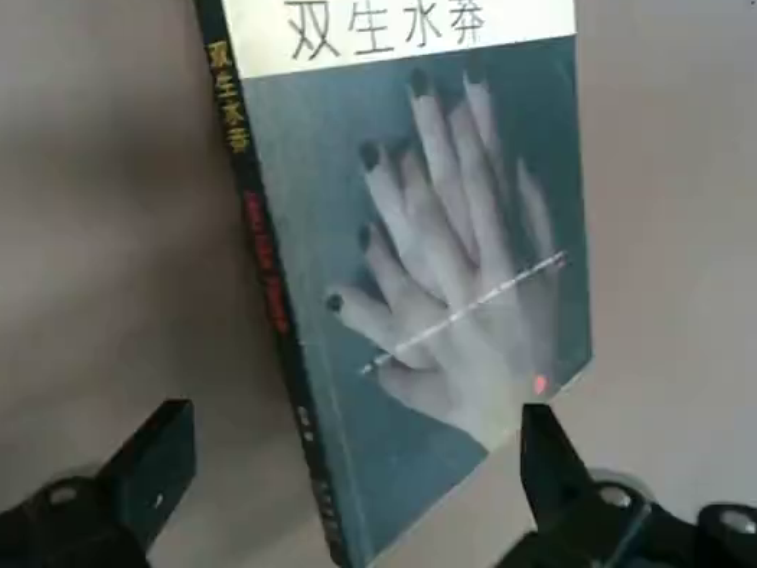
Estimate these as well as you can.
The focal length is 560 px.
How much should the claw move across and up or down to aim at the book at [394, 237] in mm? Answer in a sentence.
Move the gripper 9 millimeters right and 44 millimeters up.

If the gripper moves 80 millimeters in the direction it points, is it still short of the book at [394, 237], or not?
No

